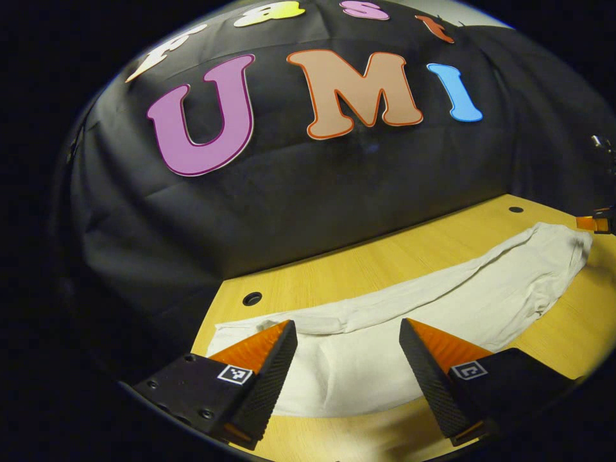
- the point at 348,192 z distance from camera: 489 mm.
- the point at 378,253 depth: 474 mm.
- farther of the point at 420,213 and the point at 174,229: The point at 420,213.
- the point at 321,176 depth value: 463 mm.
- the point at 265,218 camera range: 492 mm.
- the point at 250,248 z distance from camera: 527 mm.
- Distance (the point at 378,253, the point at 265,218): 290 mm.
